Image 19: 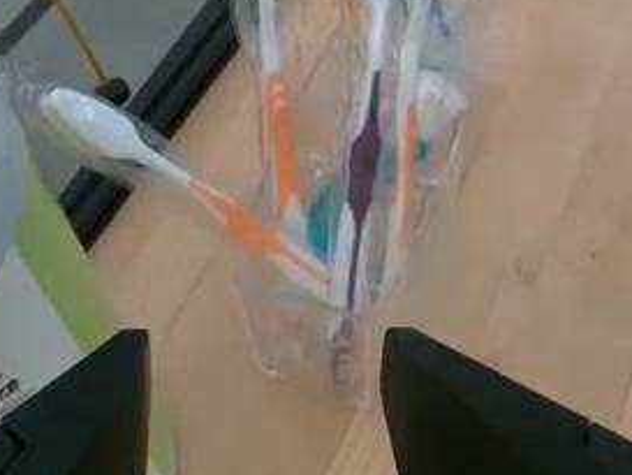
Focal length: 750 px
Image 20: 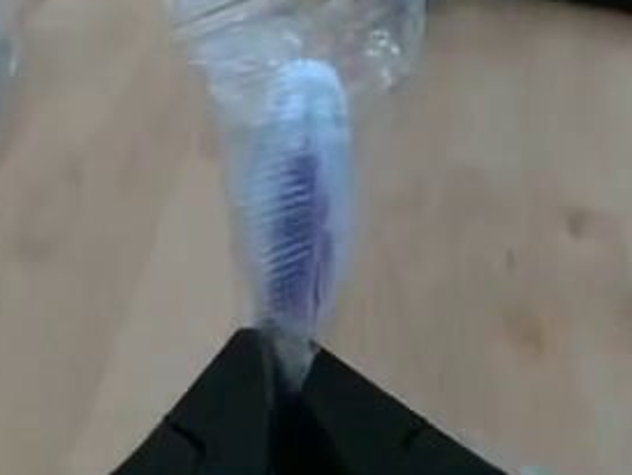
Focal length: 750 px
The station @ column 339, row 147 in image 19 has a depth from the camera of 27.9 cm.
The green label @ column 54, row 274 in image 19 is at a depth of 18.1 cm.
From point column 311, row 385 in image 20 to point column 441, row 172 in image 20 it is 35.2 cm.
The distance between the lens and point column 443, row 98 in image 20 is 47.1 cm.
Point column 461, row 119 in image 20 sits 46.1 cm from the camera.
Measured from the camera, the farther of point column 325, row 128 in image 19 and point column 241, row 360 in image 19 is point column 241, row 360 in image 19.
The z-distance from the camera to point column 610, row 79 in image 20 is 51.1 cm.
